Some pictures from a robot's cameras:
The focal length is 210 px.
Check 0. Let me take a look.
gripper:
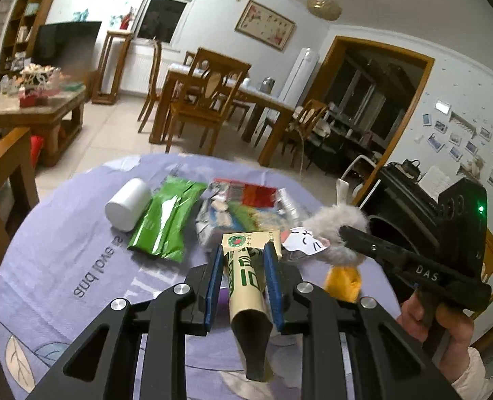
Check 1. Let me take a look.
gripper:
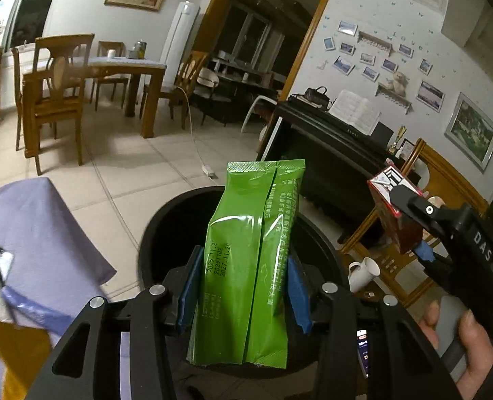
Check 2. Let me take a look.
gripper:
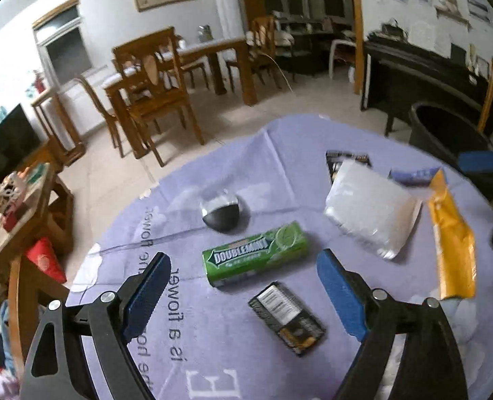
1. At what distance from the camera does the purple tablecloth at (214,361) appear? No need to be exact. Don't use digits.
Twelve centimetres
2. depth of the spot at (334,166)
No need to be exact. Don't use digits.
Twenty-four centimetres
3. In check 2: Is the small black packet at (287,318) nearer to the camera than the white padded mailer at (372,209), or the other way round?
The small black packet
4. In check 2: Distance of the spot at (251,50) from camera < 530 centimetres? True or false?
True
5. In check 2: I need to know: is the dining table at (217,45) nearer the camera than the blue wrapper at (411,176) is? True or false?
False
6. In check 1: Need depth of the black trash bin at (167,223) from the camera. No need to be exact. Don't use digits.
Twenty-four centimetres
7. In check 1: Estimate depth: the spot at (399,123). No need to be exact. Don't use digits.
One hundred forty-five centimetres
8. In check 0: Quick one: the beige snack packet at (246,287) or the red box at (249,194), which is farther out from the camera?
The red box
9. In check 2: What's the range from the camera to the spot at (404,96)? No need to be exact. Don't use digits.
One hundred two centimetres
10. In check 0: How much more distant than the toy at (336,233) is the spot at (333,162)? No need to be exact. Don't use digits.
Three hundred fourteen centimetres
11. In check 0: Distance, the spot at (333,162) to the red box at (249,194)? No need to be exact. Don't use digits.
Three hundred forty-one centimetres
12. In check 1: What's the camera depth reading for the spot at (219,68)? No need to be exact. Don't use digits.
Three hundred thirty-five centimetres
